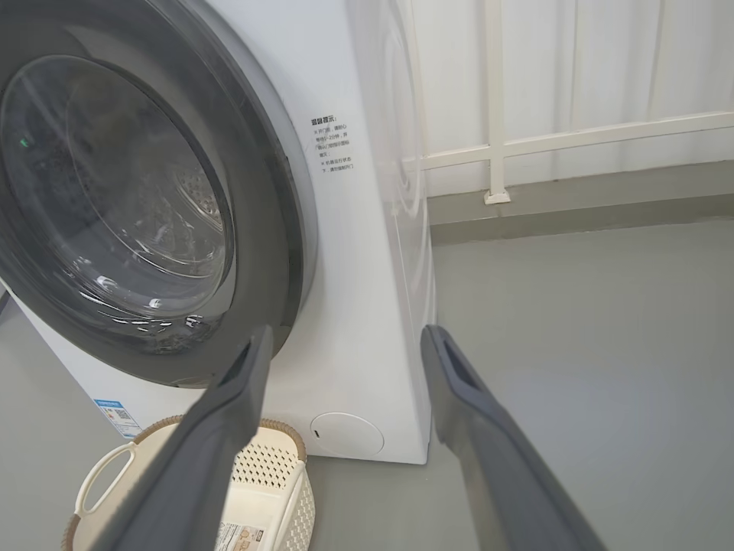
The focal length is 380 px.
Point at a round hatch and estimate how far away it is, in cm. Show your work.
Pixel: (346, 433)
Edges: (313, 433), (382, 438)
Apparent size = √((382 − 313)² + (438 − 433)²) = 69 px
Physical size ≈ 9.5 cm
Depth = focal length × physical size / apparent size = 380 × 9.5 / 69 = 52.3 cm
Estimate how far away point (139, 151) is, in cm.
38.5
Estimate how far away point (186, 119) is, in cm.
30.3
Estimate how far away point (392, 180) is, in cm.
36.0
